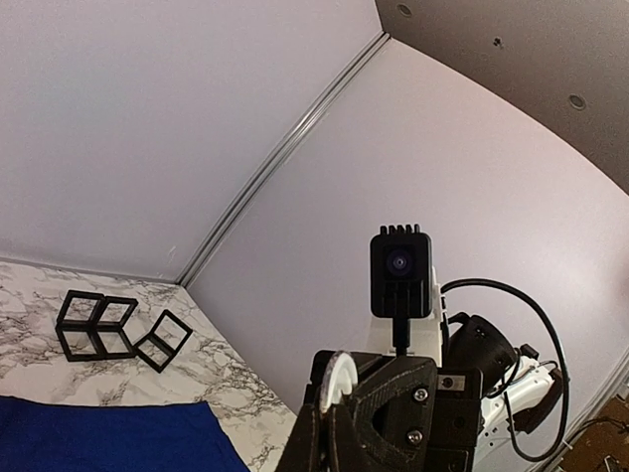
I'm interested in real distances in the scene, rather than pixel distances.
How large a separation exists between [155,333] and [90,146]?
0.374 m

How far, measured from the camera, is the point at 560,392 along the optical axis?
33.5cm

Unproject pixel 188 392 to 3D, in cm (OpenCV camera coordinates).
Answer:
(-23.1, 28.2, 53.5)

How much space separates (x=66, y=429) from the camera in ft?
0.943

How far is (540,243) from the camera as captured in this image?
2.108ft

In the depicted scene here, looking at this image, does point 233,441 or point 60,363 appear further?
point 233,441

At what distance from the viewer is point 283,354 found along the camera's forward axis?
0.797 m

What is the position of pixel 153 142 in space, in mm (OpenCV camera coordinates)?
(-317, -184, 592)

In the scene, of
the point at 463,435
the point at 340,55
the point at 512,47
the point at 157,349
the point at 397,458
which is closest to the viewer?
the point at 397,458

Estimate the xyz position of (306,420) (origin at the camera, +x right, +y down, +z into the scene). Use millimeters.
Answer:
(-2, 48, 79)

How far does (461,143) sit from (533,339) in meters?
0.491

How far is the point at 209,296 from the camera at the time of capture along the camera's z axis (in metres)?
0.904

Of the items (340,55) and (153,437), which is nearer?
(153,437)

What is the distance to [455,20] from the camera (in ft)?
5.489

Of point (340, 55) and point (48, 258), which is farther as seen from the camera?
point (340, 55)

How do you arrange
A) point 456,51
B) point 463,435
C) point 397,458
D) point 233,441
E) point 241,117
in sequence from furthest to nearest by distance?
1. point 456,51
2. point 241,117
3. point 233,441
4. point 463,435
5. point 397,458

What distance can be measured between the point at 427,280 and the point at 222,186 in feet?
2.393

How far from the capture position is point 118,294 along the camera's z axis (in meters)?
0.628

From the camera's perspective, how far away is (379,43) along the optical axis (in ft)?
2.828

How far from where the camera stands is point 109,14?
1.207 feet

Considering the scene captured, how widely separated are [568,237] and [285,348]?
2.412 ft

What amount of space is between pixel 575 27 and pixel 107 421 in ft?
7.011

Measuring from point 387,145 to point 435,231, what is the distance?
0.250m
